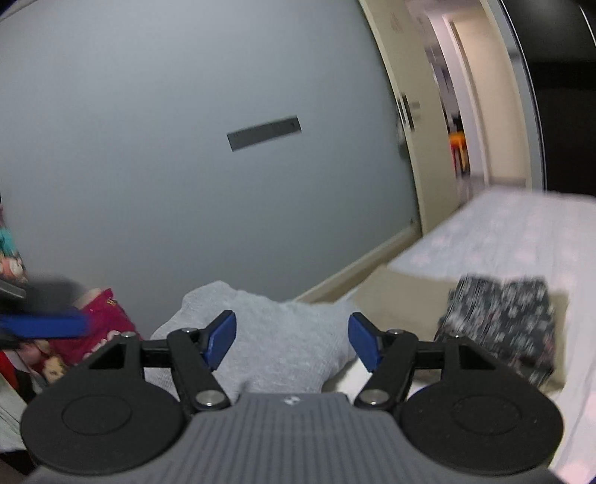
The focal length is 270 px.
I want to know how far the point at 146,112 is from the point at 332,244. Report lengths in feet. No need to be exact. 4 feet
I want to know how far the point at 317,53 is from the point at 362,345. Report lengths in feet. No need to be exact. 6 feet
I want to know how far the point at 357,283 is from the point at 184,240. Report lengths in feet. No need to be exact. 3 feet
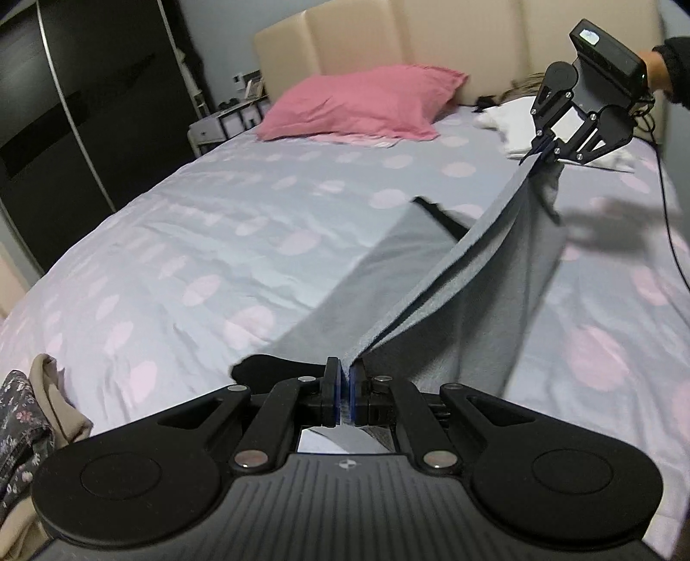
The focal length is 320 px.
I want to know how far the point at 580,347 is from the point at 446,76. Report lengths in feet. No need to be exact. 3 feet
I want to know how far the point at 324,400 is from the point at 231,74. Report lengths in feet. No need to be exact. 8 feet
I want to know how far the point at 286,447 is from the point at 377,162. Report lengths in feet. No need to be exact. 2 feet
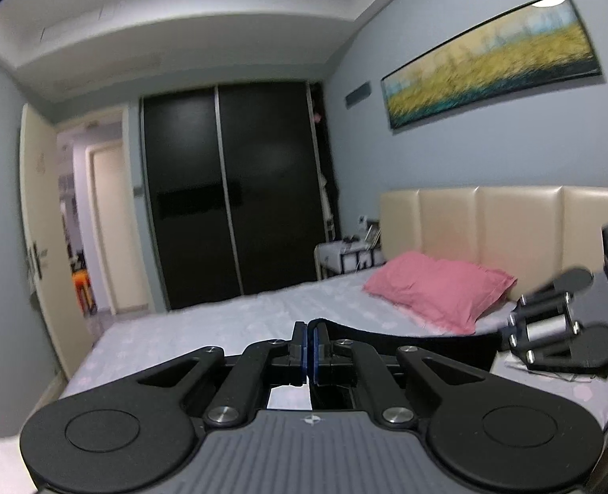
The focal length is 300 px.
I want to know how far the point at 133,66 is from the point at 157,216. Report lengths in feet. No need to be exact. 4 feet
I want to know how far the point at 483,127 is from the point at 350,280. Report lengths in feet. No need to be exact. 4 feet
I want to know how far the point at 132,310 is from the point at 513,291. Report lengths in feet. No need to be exact. 13 feet
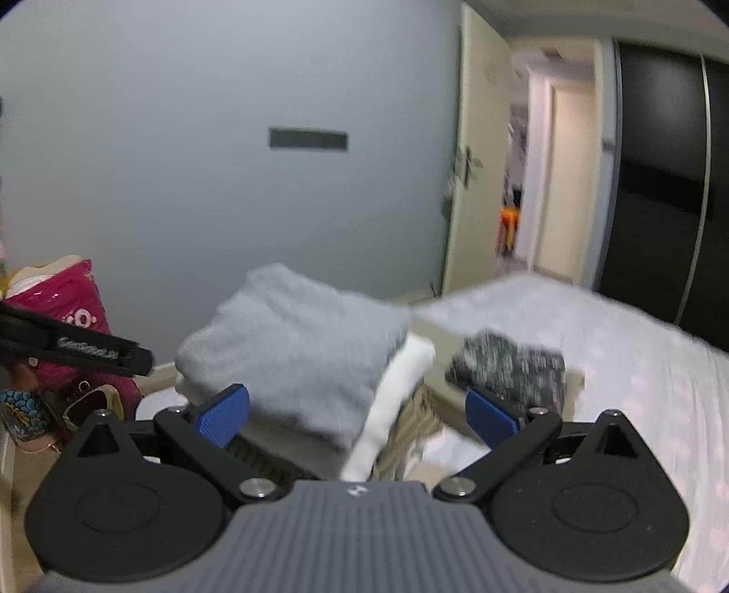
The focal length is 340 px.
I want to know how far the point at 442,521 is from the point at 269,255. Report lengths in feet. No need to be exact. 5 feet
I want to know how far the point at 291,382 is from the point at 488,222. Report lengths in feet. No need to be exact. 8 feet
I want to know how far the point at 405,267 is from the point at 124,134. Report lengths in feet. No need to be exact. 5 feet
